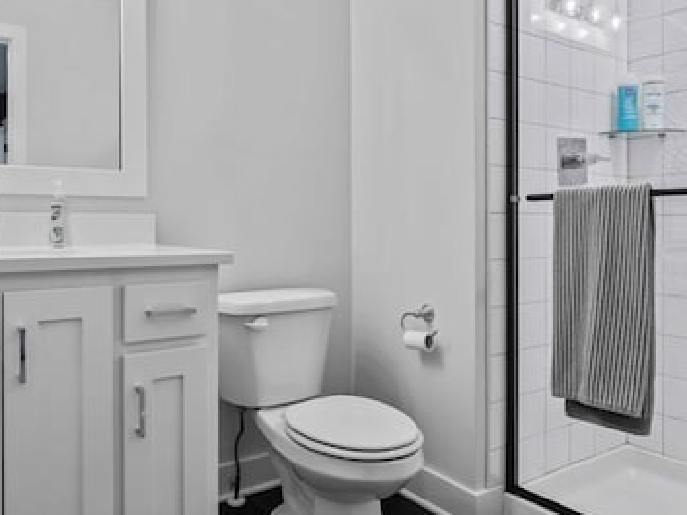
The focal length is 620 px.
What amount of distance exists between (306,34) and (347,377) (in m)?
1.35

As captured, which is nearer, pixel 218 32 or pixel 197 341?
pixel 197 341

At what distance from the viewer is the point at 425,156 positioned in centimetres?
216

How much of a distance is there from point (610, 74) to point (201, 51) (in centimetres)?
135

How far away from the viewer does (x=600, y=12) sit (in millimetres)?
2067

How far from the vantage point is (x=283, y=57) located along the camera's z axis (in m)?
2.23

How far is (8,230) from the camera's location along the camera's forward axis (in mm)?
1648

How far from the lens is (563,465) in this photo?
85.8 inches

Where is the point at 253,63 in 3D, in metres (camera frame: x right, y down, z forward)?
(-0.33, -0.71, 2.15)

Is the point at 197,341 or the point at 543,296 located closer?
the point at 197,341

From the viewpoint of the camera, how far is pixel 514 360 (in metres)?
2.11

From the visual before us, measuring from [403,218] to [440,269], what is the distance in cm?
25

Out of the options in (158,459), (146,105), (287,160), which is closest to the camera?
(158,459)

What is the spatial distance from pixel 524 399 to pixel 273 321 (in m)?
0.87

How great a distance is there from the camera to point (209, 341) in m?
1.51

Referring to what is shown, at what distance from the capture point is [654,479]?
6.62 ft

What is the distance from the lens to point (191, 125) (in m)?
2.01

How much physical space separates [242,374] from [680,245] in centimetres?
130

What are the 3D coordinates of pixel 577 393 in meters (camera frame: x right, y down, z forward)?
(0.66, 0.38, 1.88)

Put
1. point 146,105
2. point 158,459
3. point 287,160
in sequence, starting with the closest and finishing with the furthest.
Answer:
1. point 158,459
2. point 146,105
3. point 287,160

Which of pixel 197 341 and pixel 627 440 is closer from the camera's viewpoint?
pixel 197 341

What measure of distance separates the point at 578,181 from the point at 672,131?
1.05ft

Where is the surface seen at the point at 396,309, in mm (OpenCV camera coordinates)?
(183, 185, 2307)
